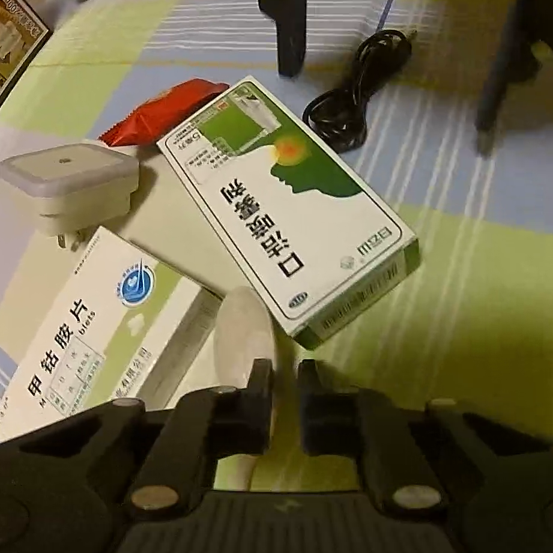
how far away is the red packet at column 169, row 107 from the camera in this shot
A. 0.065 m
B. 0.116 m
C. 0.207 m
C
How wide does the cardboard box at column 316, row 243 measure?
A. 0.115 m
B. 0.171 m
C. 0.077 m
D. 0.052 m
D
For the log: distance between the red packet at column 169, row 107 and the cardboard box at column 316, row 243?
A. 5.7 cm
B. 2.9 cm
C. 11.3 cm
C
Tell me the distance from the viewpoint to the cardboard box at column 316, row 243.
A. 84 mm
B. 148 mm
B
